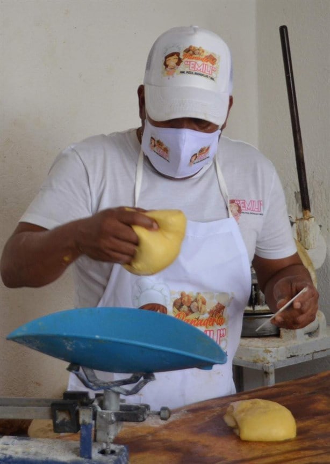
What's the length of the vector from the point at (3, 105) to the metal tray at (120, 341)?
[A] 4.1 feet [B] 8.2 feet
A
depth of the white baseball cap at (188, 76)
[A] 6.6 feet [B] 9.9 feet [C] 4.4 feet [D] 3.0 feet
A
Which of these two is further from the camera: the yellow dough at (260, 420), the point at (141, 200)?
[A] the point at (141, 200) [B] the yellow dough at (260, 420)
A
